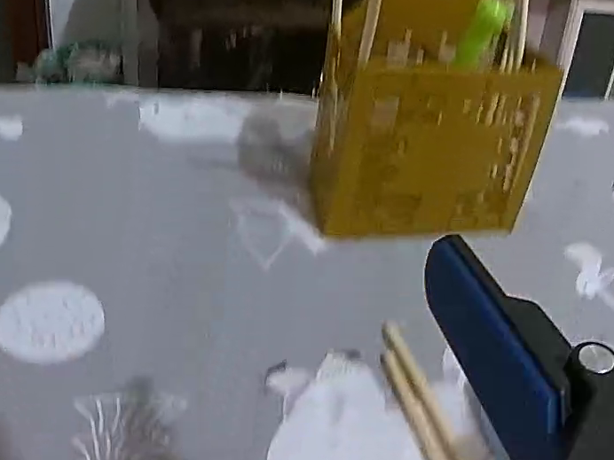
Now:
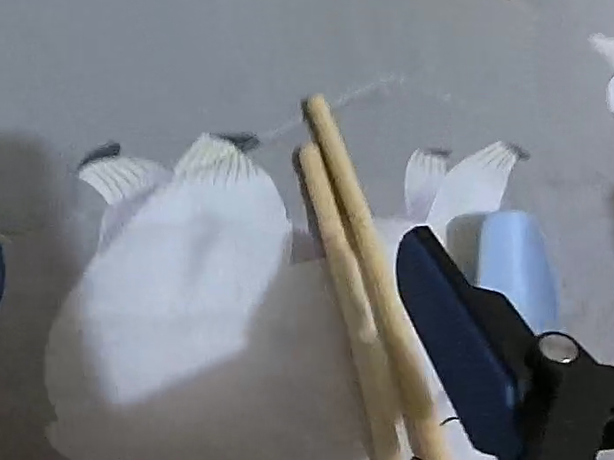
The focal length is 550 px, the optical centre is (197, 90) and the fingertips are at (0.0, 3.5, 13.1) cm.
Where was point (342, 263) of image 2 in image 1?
[413, 409]
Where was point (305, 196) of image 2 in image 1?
[389, 378]
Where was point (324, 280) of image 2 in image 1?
[405, 419]
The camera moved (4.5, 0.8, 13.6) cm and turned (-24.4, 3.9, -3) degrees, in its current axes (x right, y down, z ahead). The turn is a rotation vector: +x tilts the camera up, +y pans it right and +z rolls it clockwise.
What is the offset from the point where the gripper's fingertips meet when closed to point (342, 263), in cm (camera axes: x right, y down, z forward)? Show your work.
Match in image 1: (413, 409)
Lens distortion: too large to triangulate
Depth ≈ 14.1 cm
Right of the camera ≈ 3.9 cm
Down from the camera ≈ 4.7 cm
Offset = (right, down, depth) - fingertips = (3.9, 4.7, 14.1) - (0.0, 3.5, 13.1) = (3.9, 1.2, 1.0) cm
Would closing now pinch that exact spot? maybe
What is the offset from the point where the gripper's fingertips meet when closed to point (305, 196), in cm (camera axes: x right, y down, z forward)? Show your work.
Match in image 1: (389, 378)
Lens distortion: too large to triangulate
Depth ≈ 15.4 cm
Right of the camera = (x - centre x) × depth / focal length = (305 - 197) × 15.4 / 550 = 3.0 cm
Down from the camera = (y - centre y) × depth / focal length = (196 - 90) × 15.4 / 550 = 3.0 cm
Offset = (right, down, depth) - fingertips = (3.0, 3.0, 15.4) - (0.0, 3.5, 13.1) = (3.0, -0.5, 2.3) cm
Would closing now pinch that exact spot? no
